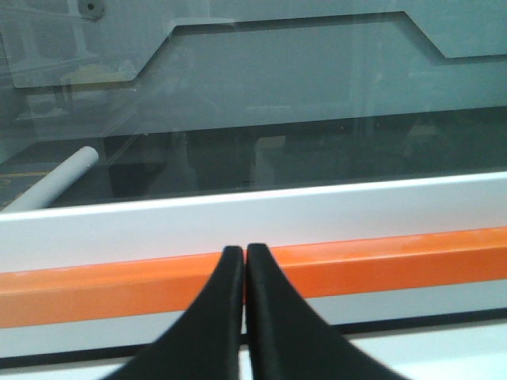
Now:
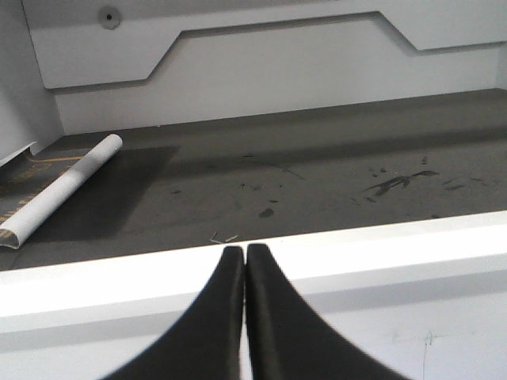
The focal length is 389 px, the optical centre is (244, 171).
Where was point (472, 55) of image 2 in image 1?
[506, 66]
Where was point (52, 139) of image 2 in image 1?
[21, 147]
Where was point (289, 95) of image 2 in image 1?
[297, 104]
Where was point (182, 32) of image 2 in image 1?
[177, 27]
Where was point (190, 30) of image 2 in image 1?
[186, 25]
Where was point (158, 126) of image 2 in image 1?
[146, 134]
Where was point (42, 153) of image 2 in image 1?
[4, 165]
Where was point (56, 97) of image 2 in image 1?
[29, 98]
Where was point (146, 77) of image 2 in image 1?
[132, 79]
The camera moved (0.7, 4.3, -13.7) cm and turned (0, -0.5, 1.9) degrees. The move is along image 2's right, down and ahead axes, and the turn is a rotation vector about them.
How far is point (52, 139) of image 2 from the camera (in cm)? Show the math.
In image 1: (21, 147)
Lens distortion: small
Corrected for the turn = (21, 147) rotated by (0, 0.5, -1.9) degrees = (25, 154)
Parallax in x = 25 - 52 = -27 px
Pixels from centre = 25 - 244 = -219 px
Depth = (focal length × move right - pixels from centre × move ahead) / parallax = (389 × 0.7 - (-219) × (-13.7)) / (-27) = (272.3 - 3000.3) / (-27) = -2728 / (-27) = 101.0 cm
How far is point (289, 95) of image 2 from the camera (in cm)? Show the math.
In image 1: (297, 104)
Lens distortion: small
Corrected for the turn = (297, 104) rotated by (0, 0.5, -1.9) degrees = (298, 102)
Parallax in x = 298 - 289 = 9 px, too small to triangulate
Depth by eye ≈ 108.1 cm
